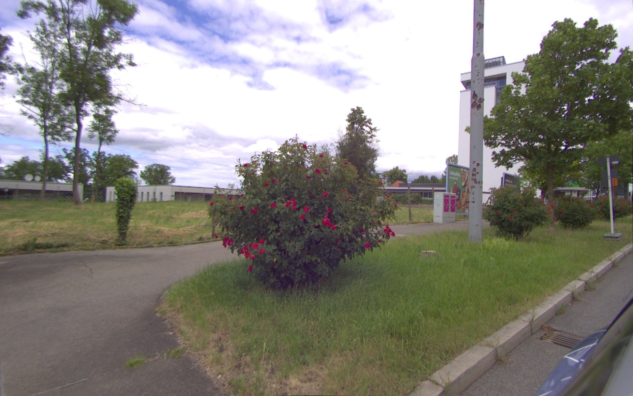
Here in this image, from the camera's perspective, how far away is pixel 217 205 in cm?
441

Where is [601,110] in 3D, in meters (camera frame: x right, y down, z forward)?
(10.64, -2.97, 12.05)

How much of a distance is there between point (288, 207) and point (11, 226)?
8.50 metres

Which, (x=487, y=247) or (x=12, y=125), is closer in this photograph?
(x=487, y=247)

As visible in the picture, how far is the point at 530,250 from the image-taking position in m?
7.94

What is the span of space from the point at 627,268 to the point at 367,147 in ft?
131

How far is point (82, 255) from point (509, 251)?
922cm

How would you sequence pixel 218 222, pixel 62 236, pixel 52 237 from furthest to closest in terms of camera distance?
pixel 62 236 → pixel 52 237 → pixel 218 222

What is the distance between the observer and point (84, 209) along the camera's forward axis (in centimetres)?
1596

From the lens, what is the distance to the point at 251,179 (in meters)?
4.11

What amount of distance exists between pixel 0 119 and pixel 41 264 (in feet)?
97.9

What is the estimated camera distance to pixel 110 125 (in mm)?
26659

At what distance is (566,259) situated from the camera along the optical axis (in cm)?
670

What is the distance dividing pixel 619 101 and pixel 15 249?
17.7 meters

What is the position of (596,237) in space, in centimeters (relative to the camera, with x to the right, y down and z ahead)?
(1008, 146, 1159)

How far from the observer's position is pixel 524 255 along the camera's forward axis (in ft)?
24.2

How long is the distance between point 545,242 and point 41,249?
12.7 m

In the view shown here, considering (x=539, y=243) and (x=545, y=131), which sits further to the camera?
(x=545, y=131)

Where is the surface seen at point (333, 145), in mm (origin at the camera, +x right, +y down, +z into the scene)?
(2953, -6708, 46366)

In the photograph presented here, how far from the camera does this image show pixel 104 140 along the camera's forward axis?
2714cm

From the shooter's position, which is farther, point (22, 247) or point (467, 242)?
point (467, 242)

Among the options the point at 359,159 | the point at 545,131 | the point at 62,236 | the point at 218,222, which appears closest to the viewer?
the point at 218,222

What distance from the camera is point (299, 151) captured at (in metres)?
4.15
